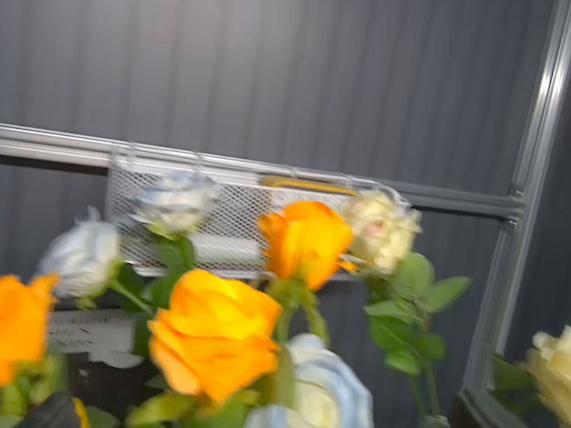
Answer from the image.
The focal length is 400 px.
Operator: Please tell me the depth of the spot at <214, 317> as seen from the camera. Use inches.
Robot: 8.0
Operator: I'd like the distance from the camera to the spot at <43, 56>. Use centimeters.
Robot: 43.0
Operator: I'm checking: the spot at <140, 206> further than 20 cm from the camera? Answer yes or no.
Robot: Yes.
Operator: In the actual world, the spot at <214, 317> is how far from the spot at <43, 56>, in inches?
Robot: 15.6
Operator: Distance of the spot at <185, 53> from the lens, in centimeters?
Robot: 49.4
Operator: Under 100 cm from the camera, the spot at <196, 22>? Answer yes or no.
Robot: Yes.
